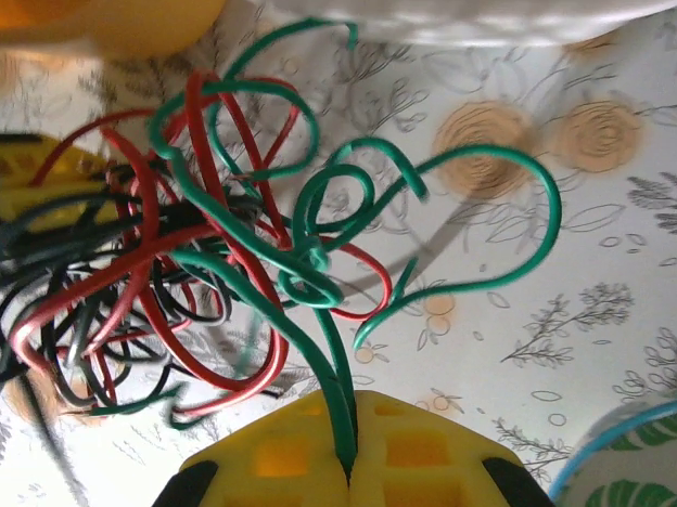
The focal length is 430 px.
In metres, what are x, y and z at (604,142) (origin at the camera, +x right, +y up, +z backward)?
(0.099, 0.041, -0.154)

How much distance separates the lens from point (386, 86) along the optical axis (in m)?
0.173

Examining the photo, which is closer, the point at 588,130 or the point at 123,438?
the point at 588,130

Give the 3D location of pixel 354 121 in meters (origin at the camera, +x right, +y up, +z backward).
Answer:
(0.007, 0.056, -0.179)

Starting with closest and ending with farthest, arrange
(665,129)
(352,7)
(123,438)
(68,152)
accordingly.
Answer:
(665,129) < (352,7) < (68,152) < (123,438)

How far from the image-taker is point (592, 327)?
0.166 meters

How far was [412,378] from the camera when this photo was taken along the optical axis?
19.0 cm

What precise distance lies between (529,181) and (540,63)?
0.144 ft

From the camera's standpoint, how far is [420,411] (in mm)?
79

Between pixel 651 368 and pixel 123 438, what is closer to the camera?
pixel 651 368

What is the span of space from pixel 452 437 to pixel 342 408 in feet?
0.062

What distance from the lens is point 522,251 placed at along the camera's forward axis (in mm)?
169

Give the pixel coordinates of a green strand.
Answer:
(328,372)

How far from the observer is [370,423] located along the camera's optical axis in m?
0.074

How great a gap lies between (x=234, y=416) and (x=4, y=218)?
13.6cm

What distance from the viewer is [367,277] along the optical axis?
0.189 metres

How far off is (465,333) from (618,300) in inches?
2.35

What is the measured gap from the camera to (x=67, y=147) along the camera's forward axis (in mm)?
190
